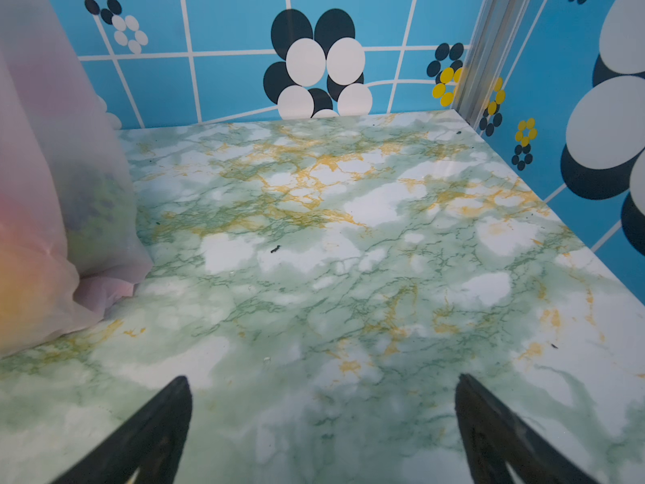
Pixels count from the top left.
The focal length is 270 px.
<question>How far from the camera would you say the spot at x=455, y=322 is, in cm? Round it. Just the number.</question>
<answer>18</answer>
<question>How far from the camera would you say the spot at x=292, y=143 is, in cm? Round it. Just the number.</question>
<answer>33</answer>
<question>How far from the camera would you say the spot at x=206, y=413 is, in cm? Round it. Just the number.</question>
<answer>15</answer>
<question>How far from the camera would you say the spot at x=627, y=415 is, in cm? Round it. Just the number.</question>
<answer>15</answer>
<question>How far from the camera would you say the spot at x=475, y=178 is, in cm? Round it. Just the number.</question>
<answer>29</answer>
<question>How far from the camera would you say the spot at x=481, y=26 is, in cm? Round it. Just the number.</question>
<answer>36</answer>
